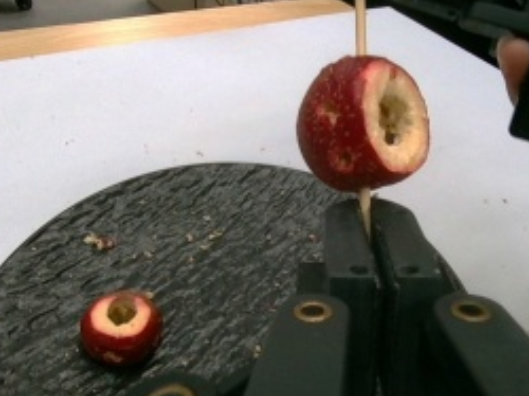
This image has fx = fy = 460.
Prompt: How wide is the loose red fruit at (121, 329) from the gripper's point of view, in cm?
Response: 2.9 centimetres

